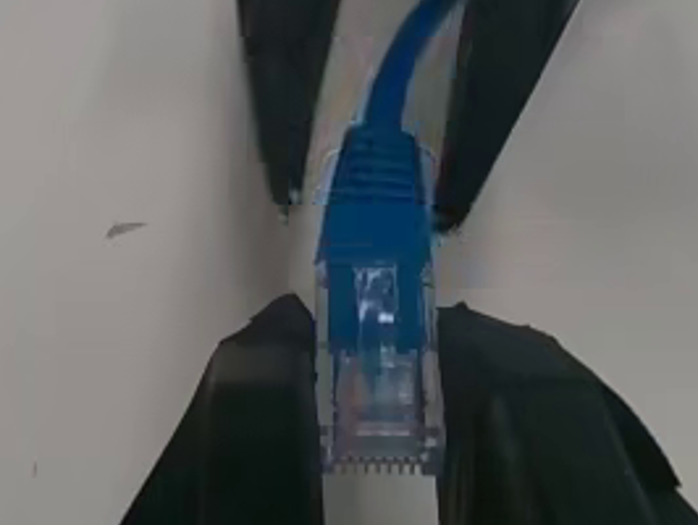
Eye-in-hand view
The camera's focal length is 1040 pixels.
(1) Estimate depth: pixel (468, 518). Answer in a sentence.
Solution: The camera sees pixel (468, 518) at a depth of 8.1 cm.
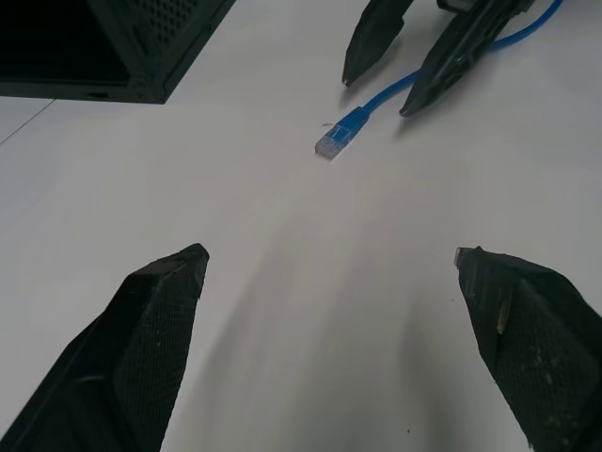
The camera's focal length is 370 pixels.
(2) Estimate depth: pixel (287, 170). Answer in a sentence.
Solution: The camera sees pixel (287, 170) at a depth of 21.3 cm.
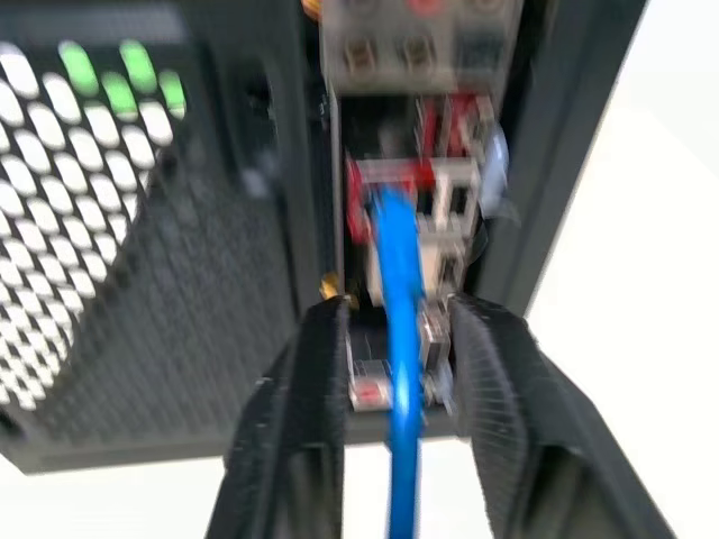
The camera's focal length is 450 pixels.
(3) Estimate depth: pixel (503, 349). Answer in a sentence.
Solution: The camera sees pixel (503, 349) at a depth of 7.1 cm.
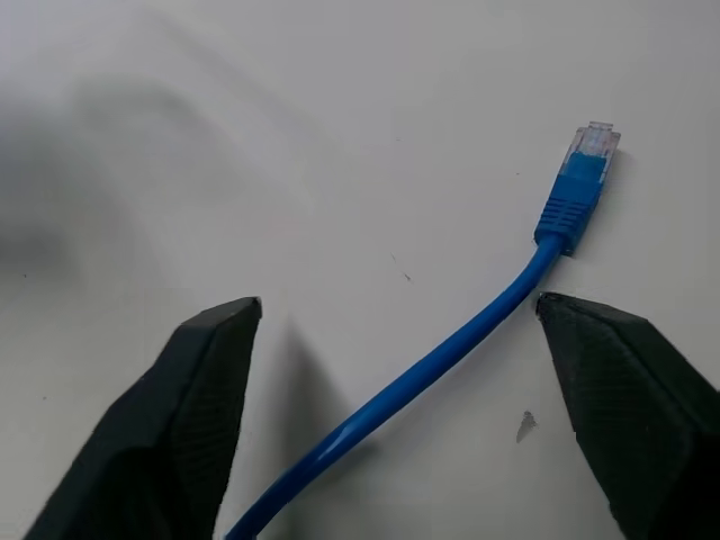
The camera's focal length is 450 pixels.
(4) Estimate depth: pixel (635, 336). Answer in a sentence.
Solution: The camera sees pixel (635, 336) at a depth of 7.1 cm.
